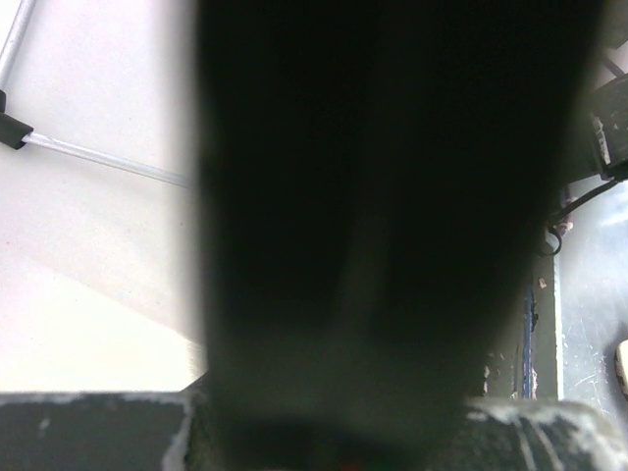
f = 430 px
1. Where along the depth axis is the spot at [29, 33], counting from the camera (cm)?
I'd say 17.2cm.
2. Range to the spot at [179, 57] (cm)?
21.6cm, roughly.
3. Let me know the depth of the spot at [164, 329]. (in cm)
That's 18.1cm.
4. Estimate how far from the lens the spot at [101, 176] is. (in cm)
17.8cm from the camera.
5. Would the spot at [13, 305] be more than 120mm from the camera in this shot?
Yes
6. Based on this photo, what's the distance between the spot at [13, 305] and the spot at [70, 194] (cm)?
Estimated: 4.8cm.
